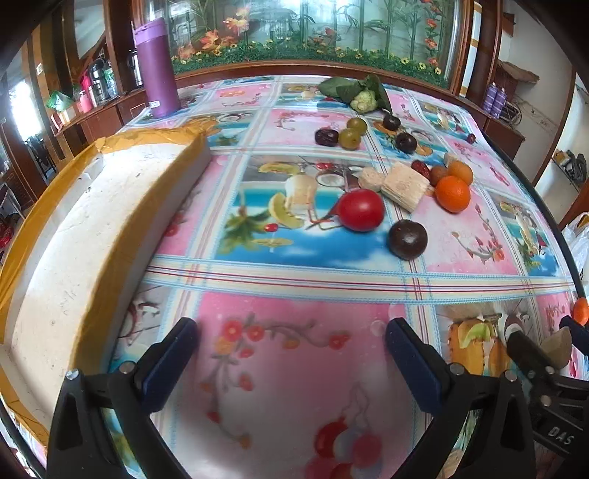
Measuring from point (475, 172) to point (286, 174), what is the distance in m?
0.266

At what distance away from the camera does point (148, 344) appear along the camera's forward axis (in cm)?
10.5

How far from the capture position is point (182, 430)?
0.079 meters

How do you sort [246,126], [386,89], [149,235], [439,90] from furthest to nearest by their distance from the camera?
[439,90] → [386,89] → [246,126] → [149,235]

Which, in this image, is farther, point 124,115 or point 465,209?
point 124,115

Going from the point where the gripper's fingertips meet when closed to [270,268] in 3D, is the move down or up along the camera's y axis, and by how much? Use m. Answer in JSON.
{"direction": "up", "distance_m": 0.026}

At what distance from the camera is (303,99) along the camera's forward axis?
335 millimetres

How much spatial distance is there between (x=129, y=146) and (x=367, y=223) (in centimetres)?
27.1

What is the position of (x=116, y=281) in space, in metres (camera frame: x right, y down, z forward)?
(-0.100, 0.016, 0.101)

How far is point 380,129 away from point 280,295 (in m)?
0.278

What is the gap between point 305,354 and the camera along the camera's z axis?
0.107m

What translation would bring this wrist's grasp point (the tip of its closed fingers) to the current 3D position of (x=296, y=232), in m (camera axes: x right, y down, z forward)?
(0.004, -0.049, 0.023)

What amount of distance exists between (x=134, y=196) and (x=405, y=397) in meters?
0.266

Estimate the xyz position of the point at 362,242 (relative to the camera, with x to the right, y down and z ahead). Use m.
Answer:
(0.049, -0.008, 0.149)

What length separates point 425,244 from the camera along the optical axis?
0.430 ft

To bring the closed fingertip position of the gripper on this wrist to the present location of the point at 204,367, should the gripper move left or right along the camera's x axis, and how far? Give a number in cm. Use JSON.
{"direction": "left", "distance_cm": 4.5}

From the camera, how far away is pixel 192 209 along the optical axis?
0.168 metres

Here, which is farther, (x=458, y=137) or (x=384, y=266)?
(x=458, y=137)

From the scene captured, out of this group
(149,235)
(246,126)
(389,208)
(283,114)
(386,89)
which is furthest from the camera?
(386,89)

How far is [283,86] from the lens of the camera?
14.36 inches

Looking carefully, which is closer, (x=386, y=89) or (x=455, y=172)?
(x=455, y=172)

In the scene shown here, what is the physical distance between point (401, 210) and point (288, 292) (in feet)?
0.379

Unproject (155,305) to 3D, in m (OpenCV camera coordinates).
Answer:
(-0.084, 0.032, 0.120)

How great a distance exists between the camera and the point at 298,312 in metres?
0.121

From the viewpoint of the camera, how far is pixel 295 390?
96 millimetres

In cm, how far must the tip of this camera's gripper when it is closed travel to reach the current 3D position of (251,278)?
3.1

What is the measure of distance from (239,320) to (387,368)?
3.31 inches
